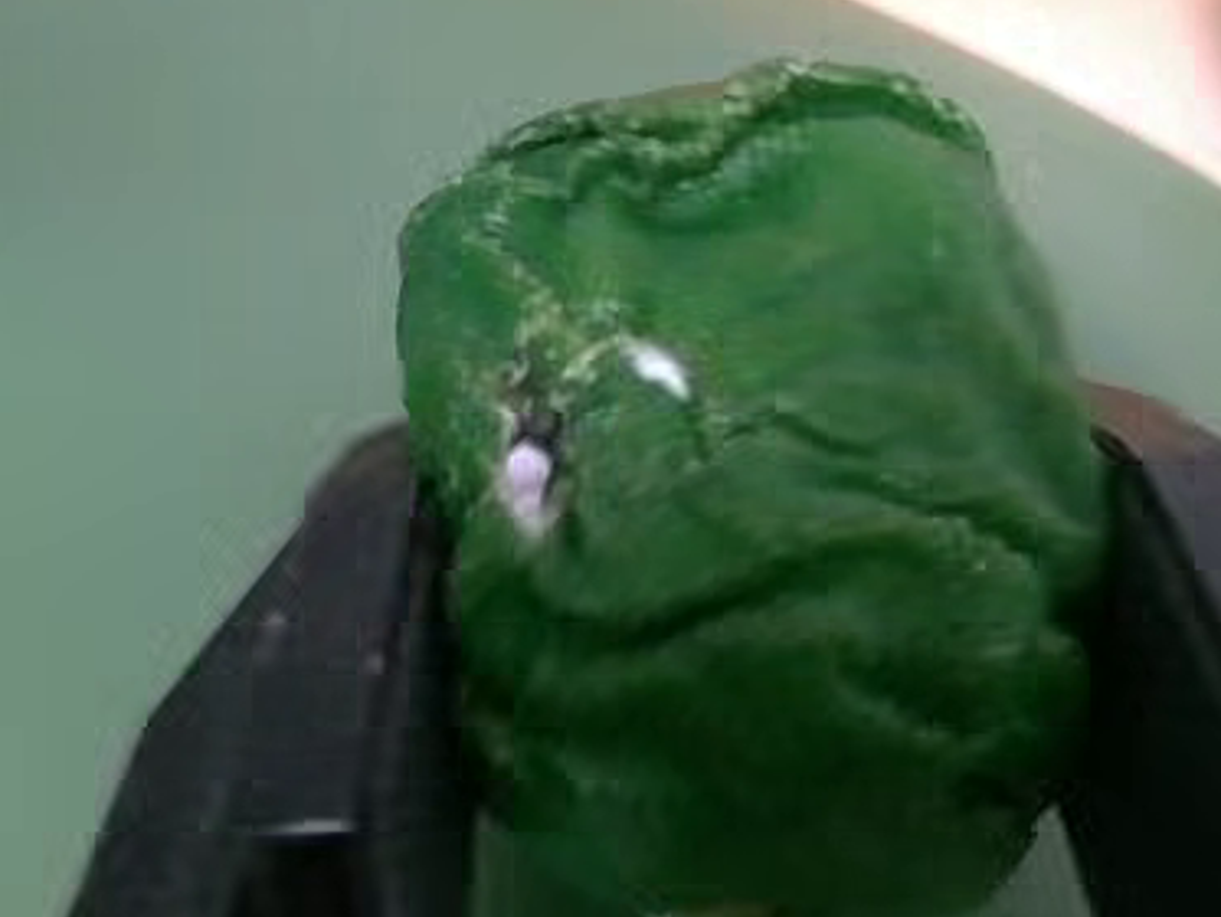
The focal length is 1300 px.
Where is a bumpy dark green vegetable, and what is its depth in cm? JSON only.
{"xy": [744, 411], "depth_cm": 6.5}
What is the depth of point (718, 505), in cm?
6.3
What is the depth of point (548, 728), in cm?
6.7
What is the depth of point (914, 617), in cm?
6.4
